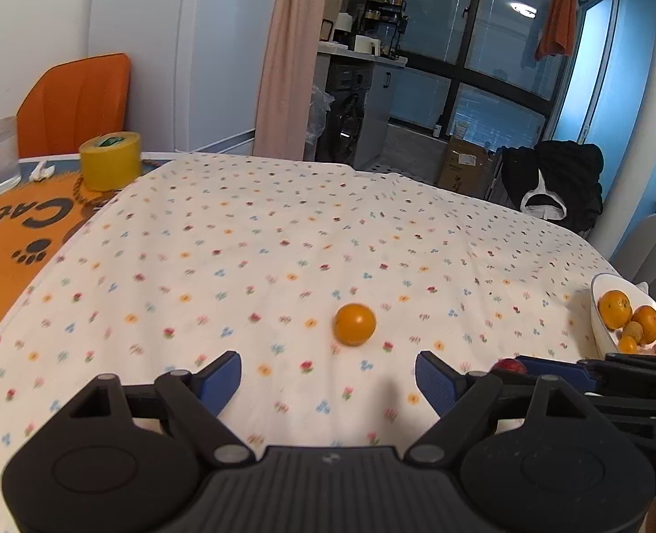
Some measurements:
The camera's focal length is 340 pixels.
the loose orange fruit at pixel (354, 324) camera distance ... 0.20 meters.
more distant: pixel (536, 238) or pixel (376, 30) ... Pixel (376, 30).
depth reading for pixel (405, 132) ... 2.55 meters.
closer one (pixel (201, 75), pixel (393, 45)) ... Pixel (201, 75).
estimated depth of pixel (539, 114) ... 2.07 meters.
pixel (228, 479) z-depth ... 0.05 meters.
